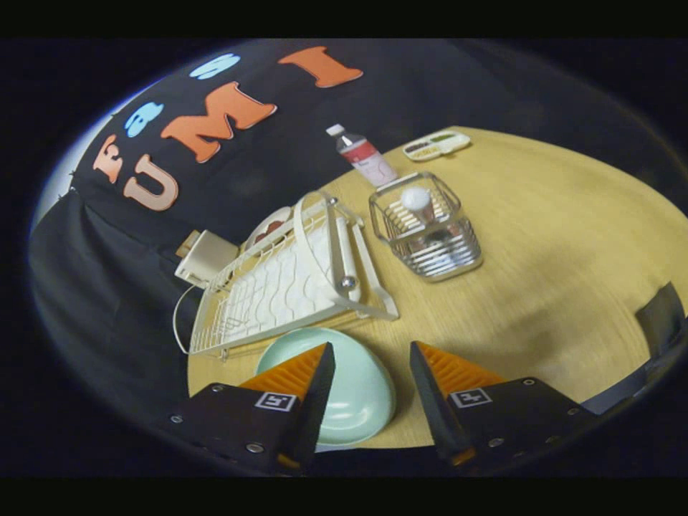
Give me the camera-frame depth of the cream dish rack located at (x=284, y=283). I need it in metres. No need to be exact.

0.41

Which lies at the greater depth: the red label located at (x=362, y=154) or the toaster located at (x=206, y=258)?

toaster

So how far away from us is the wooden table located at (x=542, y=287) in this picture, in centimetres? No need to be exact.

15

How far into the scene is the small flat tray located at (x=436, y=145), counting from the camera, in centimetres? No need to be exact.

41

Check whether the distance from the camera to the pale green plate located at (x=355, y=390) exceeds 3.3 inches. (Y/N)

Y

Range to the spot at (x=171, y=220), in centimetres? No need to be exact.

76

